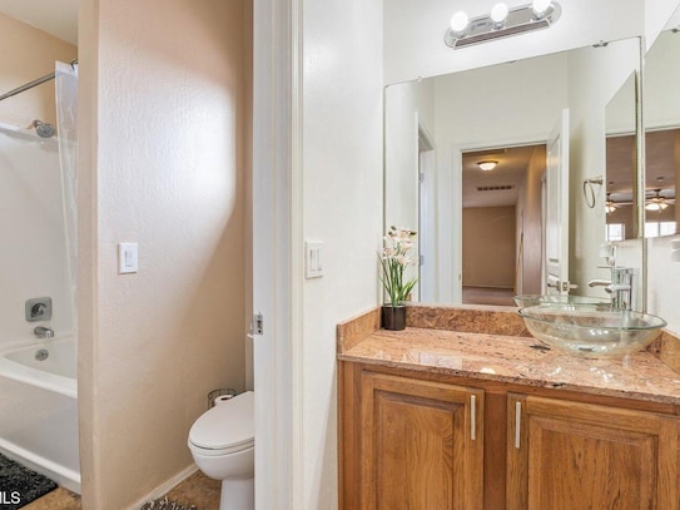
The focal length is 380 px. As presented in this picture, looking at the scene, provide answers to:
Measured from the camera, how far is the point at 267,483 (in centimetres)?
115

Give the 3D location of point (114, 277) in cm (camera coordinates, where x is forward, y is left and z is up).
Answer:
(157, 95, -9)

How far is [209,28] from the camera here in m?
2.10

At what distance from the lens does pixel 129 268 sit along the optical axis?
5.37 ft

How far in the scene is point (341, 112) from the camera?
1402mm

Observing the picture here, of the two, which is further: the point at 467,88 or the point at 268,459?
the point at 467,88

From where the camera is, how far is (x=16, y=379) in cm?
196

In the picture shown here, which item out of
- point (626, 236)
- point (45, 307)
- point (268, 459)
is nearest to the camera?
point (268, 459)

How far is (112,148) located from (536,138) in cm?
178

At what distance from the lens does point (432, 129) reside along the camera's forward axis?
182 centimetres

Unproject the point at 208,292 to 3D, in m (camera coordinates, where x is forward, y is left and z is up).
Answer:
(2.12, 0.74, -0.21)

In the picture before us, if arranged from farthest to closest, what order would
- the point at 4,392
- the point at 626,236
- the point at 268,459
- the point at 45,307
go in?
the point at 45,307 → the point at 4,392 → the point at 626,236 → the point at 268,459

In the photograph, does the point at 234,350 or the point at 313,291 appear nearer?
the point at 313,291

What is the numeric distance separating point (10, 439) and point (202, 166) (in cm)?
181

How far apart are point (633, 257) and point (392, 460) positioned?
1162 millimetres

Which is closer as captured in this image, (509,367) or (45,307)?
(509,367)

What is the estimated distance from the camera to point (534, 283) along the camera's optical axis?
1671 mm

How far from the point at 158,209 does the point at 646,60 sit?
207 cm

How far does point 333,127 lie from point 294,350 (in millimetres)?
774

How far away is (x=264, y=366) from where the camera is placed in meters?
1.14

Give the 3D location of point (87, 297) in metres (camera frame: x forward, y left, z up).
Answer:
(1.52, 1.03, -0.17)

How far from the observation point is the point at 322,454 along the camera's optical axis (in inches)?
50.0

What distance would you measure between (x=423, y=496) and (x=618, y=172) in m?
1.38
